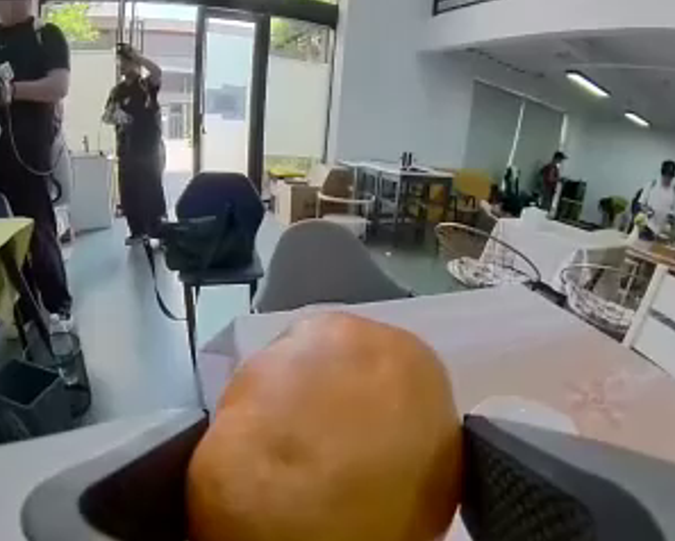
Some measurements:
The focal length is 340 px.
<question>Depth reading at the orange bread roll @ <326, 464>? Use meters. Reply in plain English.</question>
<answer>It's about 0.08m away.</answer>
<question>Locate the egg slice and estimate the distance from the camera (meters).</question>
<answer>I'd need a view that shows the egg slice, and this one doesn't.</answer>
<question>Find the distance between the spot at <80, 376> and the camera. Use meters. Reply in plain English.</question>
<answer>Somewhere near 1.17m.</answer>
